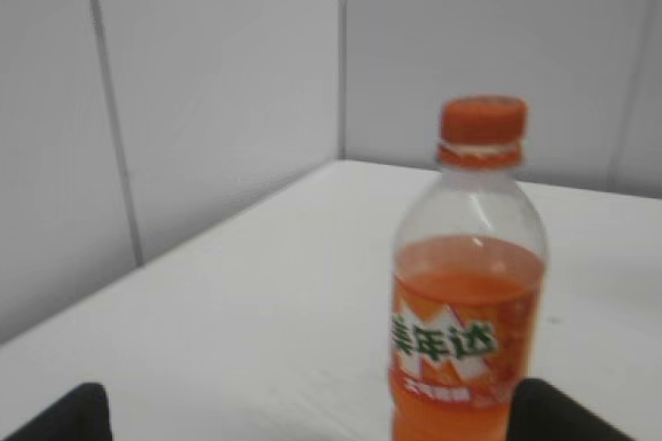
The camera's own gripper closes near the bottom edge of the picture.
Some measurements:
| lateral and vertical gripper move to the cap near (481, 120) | 61mm right / 49mm up |
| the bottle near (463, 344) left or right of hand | right |
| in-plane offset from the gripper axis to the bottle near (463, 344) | 61mm right / 33mm down |
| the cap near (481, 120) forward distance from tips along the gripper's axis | 101mm |
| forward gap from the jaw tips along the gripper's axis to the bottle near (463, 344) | 90mm |
